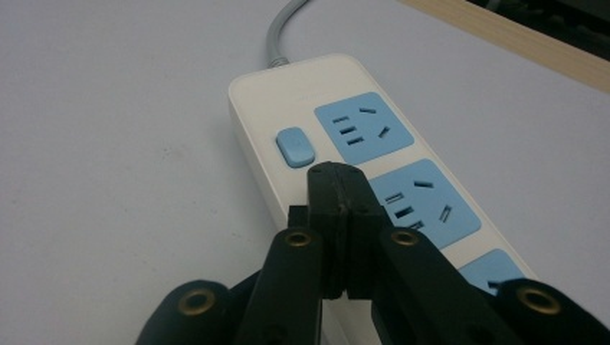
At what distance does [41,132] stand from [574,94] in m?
0.318

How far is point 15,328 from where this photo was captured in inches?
4.28

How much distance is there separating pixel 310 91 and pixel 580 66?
21.6cm

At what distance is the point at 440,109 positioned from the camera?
0.188 meters

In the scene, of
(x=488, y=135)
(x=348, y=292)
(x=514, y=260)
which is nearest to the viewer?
(x=348, y=292)

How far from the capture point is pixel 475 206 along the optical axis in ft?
0.385

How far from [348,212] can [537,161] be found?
153 mm

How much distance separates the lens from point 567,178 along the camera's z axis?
167mm

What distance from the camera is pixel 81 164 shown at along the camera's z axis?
0.482 feet

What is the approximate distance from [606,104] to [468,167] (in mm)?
125

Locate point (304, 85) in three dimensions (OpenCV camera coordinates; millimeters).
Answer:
(0, -41, 147)

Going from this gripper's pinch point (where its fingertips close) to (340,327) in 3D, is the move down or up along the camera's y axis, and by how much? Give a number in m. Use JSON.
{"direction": "down", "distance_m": 0.034}

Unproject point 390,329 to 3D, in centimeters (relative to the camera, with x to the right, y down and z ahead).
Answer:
(1.8, 3.3, 6.6)

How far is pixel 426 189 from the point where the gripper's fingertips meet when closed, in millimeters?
39

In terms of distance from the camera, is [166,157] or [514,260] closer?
[514,260]

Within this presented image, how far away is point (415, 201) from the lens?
0.116 m

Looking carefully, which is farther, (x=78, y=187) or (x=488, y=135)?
(x=488, y=135)

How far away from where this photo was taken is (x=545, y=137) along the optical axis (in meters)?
0.183

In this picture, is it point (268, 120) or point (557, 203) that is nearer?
point (268, 120)

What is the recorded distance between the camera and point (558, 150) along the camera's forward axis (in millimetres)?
178

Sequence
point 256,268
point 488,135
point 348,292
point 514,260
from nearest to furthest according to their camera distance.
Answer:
point 348,292 < point 514,260 < point 256,268 < point 488,135

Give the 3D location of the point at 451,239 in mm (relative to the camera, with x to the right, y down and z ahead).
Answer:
(51, 24, 109)

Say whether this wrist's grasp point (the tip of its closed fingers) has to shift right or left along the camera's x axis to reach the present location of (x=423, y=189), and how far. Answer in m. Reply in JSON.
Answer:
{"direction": "right", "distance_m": 0.037}

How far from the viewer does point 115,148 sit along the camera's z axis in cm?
15.4

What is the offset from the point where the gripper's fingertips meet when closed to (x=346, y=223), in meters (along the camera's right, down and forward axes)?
(0.001, 0.006, -0.036)

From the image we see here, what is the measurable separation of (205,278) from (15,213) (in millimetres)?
87

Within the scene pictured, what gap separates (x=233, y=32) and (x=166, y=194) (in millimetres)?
129
